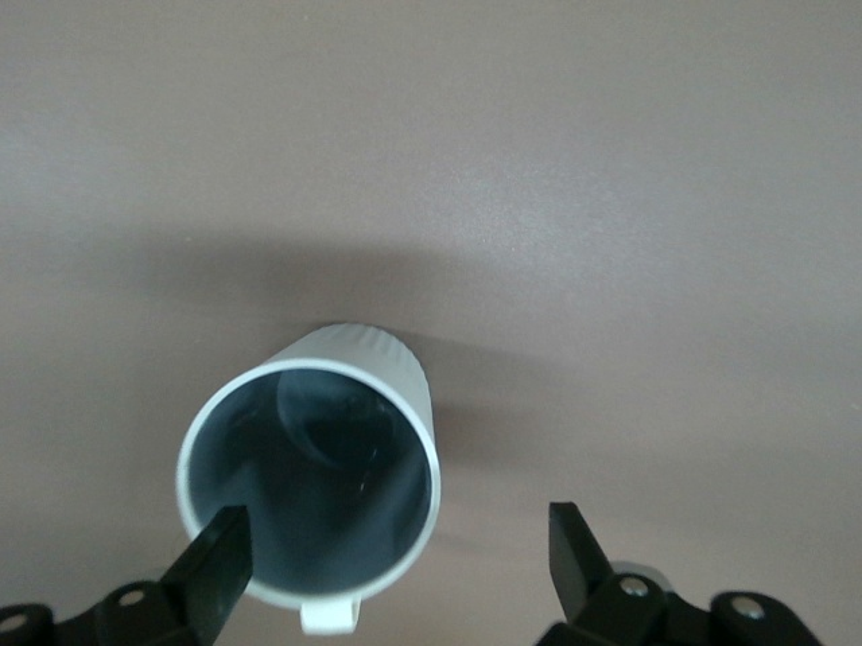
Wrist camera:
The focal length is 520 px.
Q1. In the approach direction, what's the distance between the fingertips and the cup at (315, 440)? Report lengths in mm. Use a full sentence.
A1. Along the gripper's pointing direction, the cup at (315, 440) lies ahead of the fingertips by 81 mm.

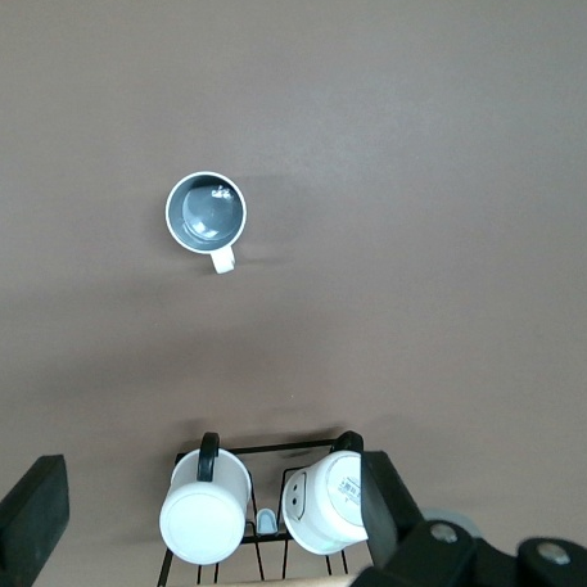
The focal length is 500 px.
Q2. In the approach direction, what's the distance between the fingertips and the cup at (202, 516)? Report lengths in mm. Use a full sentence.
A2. Along the gripper's pointing direction, the cup at (202, 516) lies ahead of the fingertips by 312 mm.

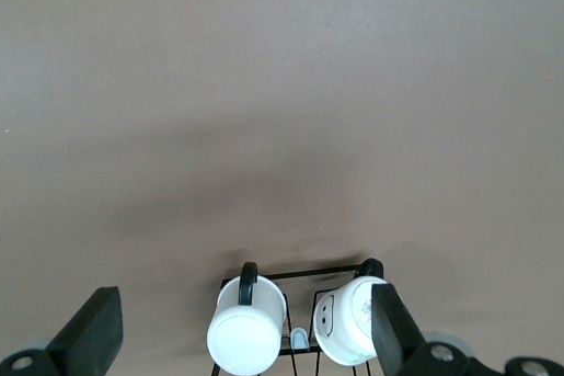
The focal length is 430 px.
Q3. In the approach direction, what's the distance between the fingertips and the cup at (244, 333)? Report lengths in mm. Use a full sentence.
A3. Along the gripper's pointing direction, the cup at (244, 333) lies ahead of the fingertips by 304 mm.

